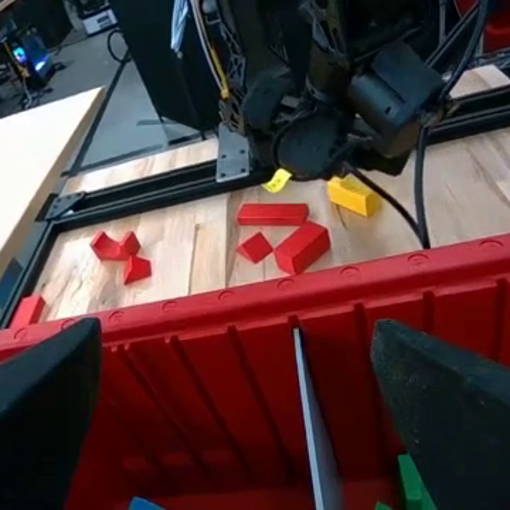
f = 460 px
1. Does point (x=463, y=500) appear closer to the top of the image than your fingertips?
No.
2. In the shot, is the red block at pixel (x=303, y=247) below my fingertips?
No.
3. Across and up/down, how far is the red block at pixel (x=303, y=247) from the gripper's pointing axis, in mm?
109 millimetres right, 109 millimetres down.
